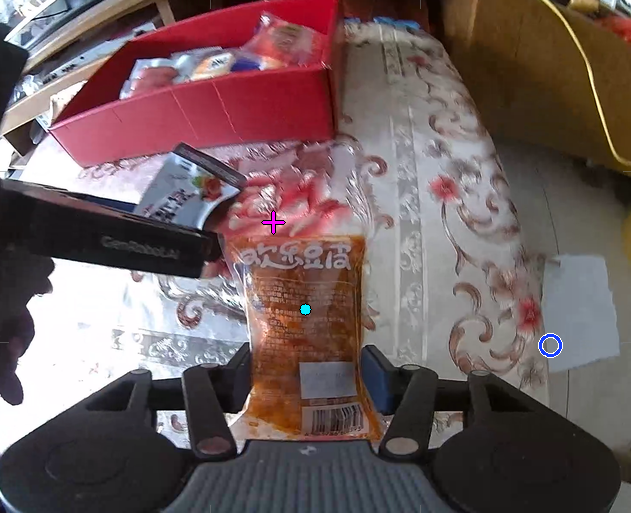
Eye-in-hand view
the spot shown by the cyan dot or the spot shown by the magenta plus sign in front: spot shown by the cyan dot
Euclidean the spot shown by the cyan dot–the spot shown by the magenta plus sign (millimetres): 95
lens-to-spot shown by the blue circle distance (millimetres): 371
